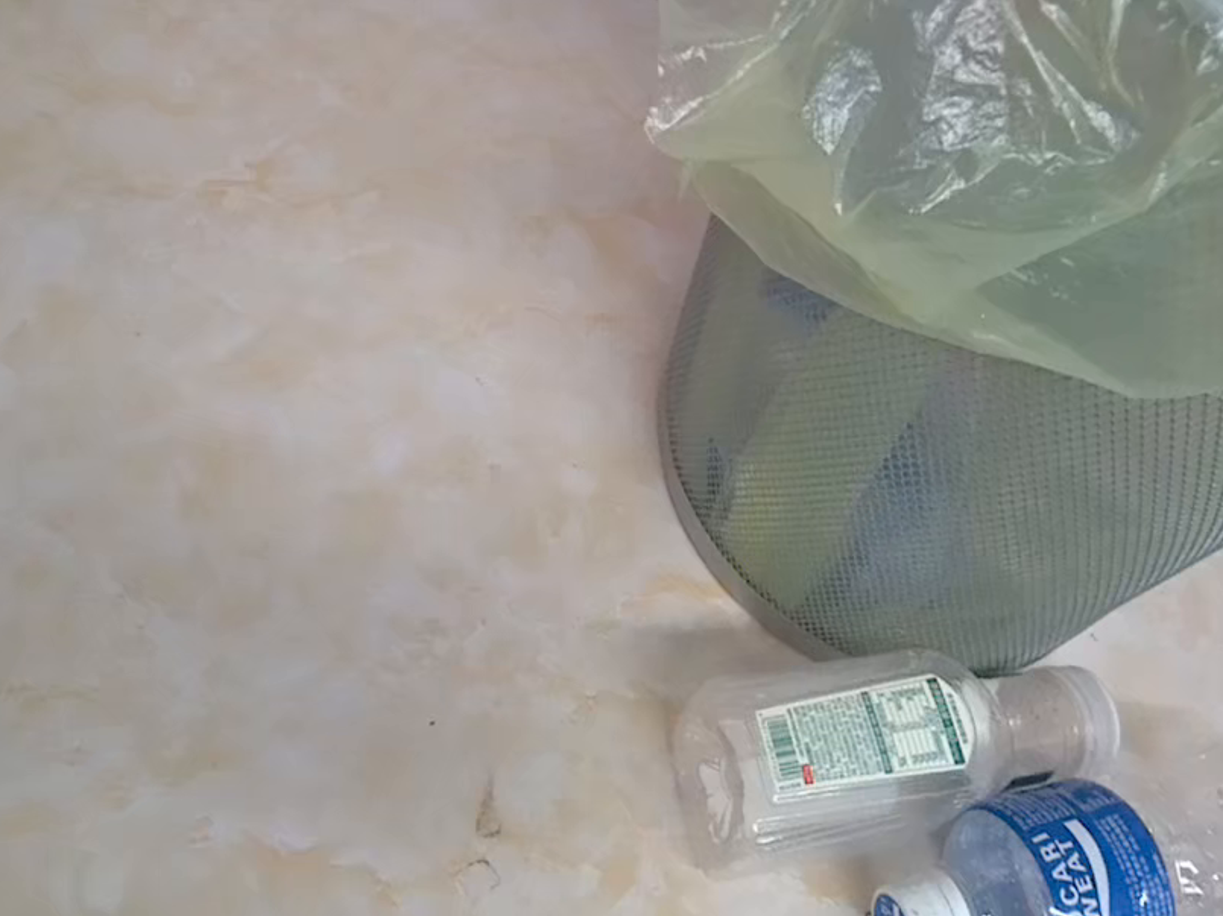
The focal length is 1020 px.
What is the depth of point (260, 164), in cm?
47.3
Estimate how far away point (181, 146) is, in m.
0.47
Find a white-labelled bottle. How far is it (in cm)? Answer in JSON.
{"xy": [837, 755], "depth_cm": 33.3}
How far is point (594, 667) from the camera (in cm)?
39.3
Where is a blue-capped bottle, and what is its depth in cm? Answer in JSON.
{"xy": [1090, 881], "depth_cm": 32.6}
